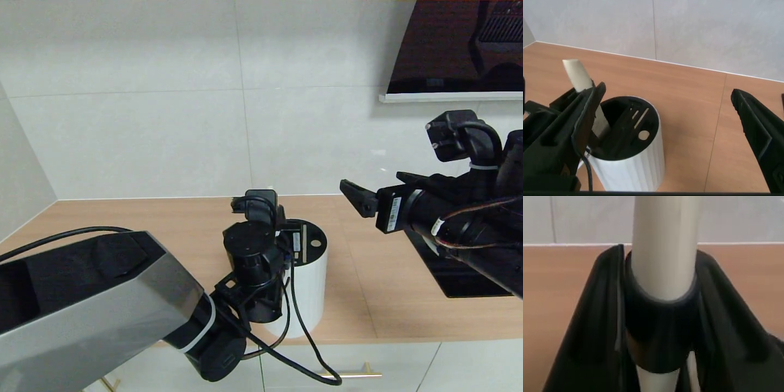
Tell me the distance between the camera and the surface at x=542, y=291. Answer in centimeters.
53.0 cm

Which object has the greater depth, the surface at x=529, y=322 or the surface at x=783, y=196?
the surface at x=783, y=196

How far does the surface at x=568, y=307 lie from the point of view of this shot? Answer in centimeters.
50.7 cm

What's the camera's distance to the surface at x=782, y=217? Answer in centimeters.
73.0 cm

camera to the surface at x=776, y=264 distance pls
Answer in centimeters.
67.2 cm

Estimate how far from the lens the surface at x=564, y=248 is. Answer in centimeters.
64.5 cm

